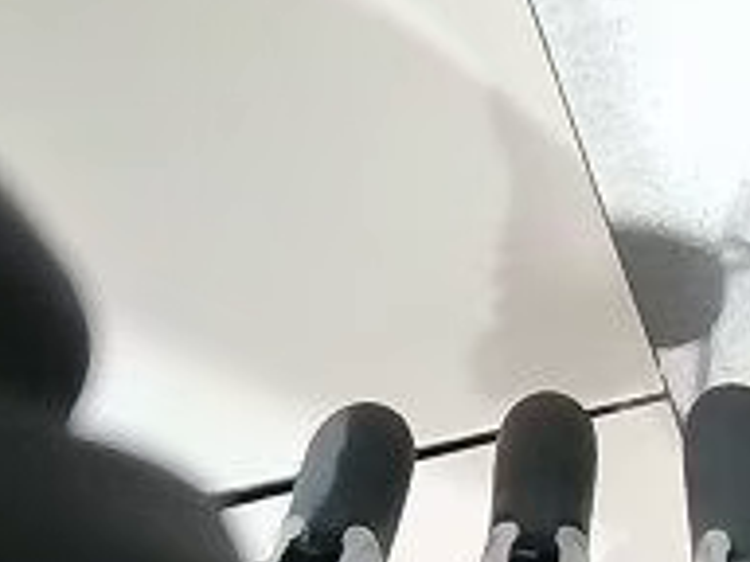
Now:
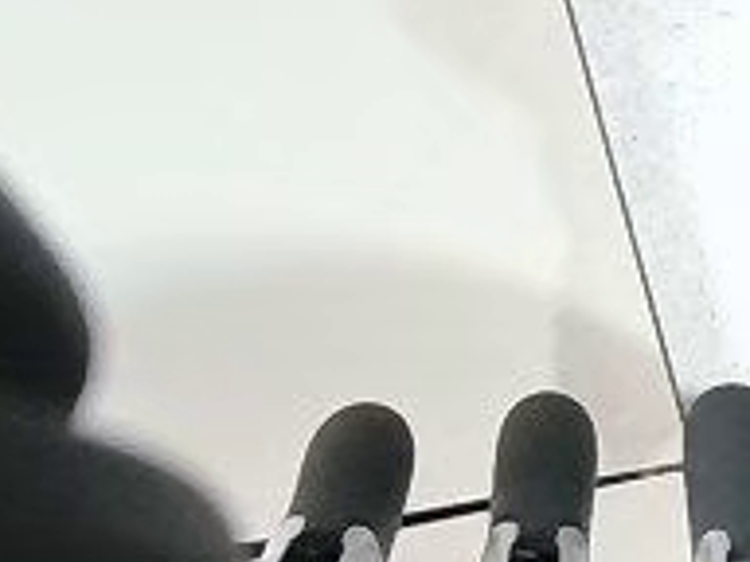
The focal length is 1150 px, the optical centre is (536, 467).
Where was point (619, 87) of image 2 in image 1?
[567, 25]
